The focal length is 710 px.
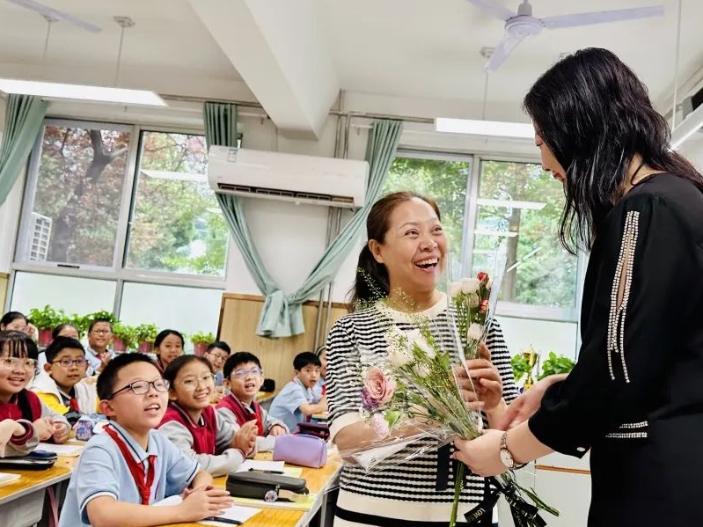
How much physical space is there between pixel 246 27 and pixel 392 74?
7.92 feet

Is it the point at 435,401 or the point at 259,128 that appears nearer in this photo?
the point at 435,401

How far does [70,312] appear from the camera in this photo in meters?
7.97

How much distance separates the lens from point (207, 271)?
25.8 feet

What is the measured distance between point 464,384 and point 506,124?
15.6ft

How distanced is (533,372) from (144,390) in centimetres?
431

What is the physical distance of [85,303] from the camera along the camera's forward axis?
26.2ft

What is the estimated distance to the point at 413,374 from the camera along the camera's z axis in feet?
4.21

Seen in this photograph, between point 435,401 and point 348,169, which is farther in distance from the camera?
point 348,169

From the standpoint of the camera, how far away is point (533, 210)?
7451 mm

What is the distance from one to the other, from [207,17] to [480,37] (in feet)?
7.61

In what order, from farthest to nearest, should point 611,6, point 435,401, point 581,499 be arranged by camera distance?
point 611,6 > point 581,499 > point 435,401

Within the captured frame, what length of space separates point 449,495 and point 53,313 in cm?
694

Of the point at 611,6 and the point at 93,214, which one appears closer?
the point at 611,6

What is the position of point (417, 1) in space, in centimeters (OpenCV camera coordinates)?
(50, -196, 535)

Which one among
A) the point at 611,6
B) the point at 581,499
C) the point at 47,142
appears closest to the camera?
the point at 581,499

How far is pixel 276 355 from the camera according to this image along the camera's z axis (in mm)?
7367

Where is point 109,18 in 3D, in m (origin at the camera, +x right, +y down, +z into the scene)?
(-2.14, -2.17, 6.53)

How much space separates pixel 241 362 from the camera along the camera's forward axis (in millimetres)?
4460

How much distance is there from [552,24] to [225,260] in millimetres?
4616

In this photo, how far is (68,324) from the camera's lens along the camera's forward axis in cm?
732

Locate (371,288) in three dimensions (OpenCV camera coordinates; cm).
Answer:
(5, 6, 159)

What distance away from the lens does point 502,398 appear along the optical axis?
1.42 metres
